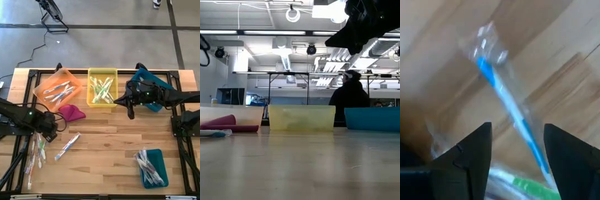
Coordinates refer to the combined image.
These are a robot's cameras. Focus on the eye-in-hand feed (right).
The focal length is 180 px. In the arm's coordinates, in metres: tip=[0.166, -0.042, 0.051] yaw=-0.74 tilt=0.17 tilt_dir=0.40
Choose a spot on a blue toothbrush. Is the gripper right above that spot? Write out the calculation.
Blue toothbrush: at (507, 107)
Where the gripper would land: (507, 111)
Gap right in the picture ≈ 0.000 m
Gap up in the picture ≈ 0.003 m
Picture right, in the arm's axes = (cos(yaw), sin(yaw)) = (cos(-0.74), sin(-0.74)) = (0.738, -0.674)
Picture up, in the arm's axes = (-sin(yaw), cos(yaw)) = (0.674, 0.738)
Move = gap right · picture right + gap up · picture up = 0.000 · (0.738, -0.674) + 0.003 · (0.674, 0.738) = (0.002, 0.002) m
Goal = tip + move = (0.166, -0.042) + (0.002, 0.002) = (0.168, -0.040) m
Length of the move = √(0.002² + 0.002²) = 0.003 m
Lined up (within 0.02 m)? 0.003 < 0.02, so yes
